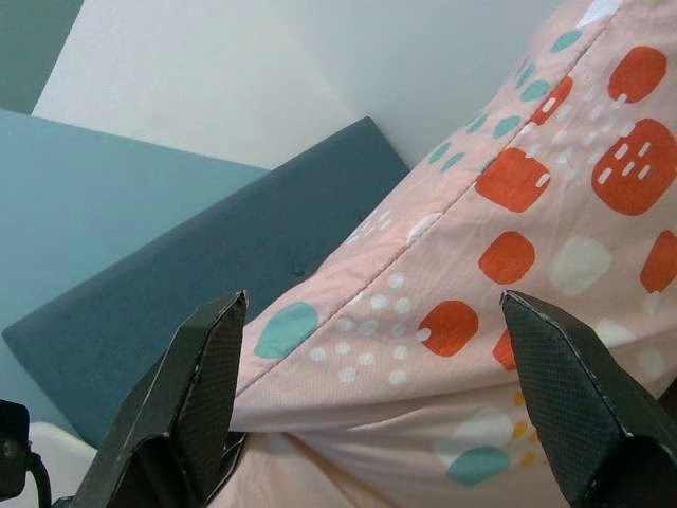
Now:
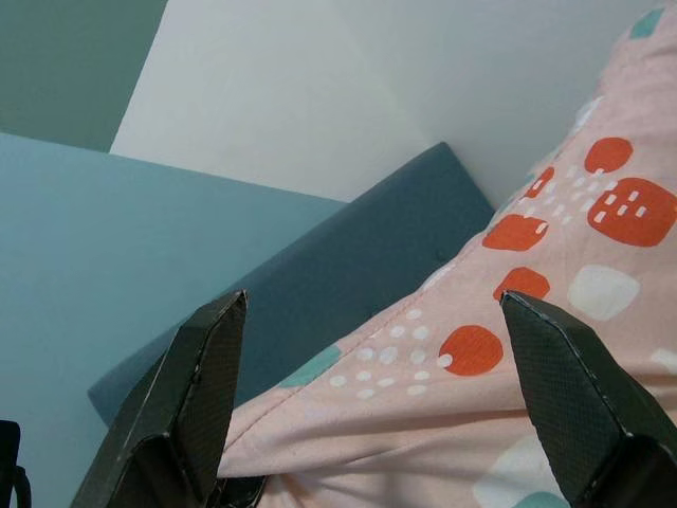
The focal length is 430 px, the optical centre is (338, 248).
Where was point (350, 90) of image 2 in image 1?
[273, 64]
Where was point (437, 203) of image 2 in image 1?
[358, 170]
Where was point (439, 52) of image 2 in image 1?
[354, 29]
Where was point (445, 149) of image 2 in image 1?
[369, 123]
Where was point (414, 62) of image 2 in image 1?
[333, 41]
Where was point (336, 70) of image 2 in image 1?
[259, 44]
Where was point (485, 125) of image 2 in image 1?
[398, 96]
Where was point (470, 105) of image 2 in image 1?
[384, 78]
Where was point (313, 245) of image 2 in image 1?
[237, 204]
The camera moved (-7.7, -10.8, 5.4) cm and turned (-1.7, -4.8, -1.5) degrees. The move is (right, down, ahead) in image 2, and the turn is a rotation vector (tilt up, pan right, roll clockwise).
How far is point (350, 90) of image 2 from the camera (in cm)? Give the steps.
Same point in image 1: (273, 64)
Lens distortion: small
Without the rotation = (273, 64) rotated by (1.7, 4.8, 1.5) degrees = (314, 49)
Disparity in y = 49 − 90 = -41 px
Pixels from centre = 49 − 248 = -199 px
Depth = (focal length × move down − pixels from centre × move ahead) / disparity = (430 × (-10.8) − (-199) × 5.4) / (-41) = (-4644 − (-1074.6)) / (-41) = -3569.4 / (-41) = 87.1 cm
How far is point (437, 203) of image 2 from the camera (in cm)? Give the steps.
Same point in image 1: (358, 170)
Lens distortion: small
Without the rotation = (358, 170) rotated by (1.7, 4.8, 1.5) degrees = (397, 157)
Disparity in y = 157 − 203 = -46 px
Pixels from centre = 157 − 248 = -91 px
Depth = (focal length × move down − pixels from centre × move ahead) / disparity = (430 × (-10.8) − (-91) × 5.4) / (-46) = (-4644 − (-491.4)) / (-46) = -4152.6 / (-46) = 90.3 cm
